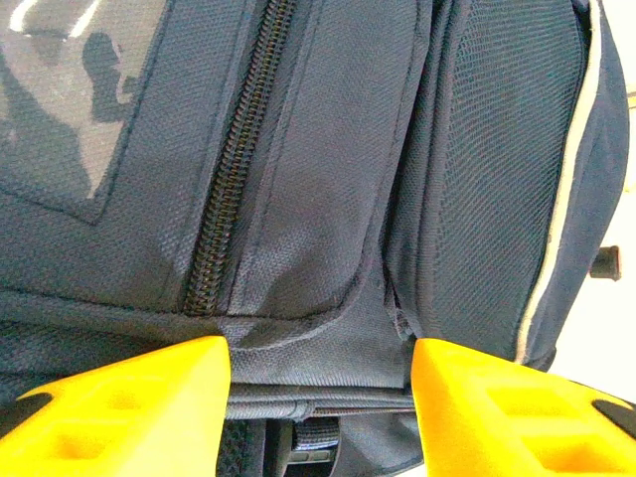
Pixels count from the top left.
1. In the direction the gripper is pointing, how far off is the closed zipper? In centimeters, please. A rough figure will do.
2 centimeters
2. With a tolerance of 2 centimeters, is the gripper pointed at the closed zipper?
no
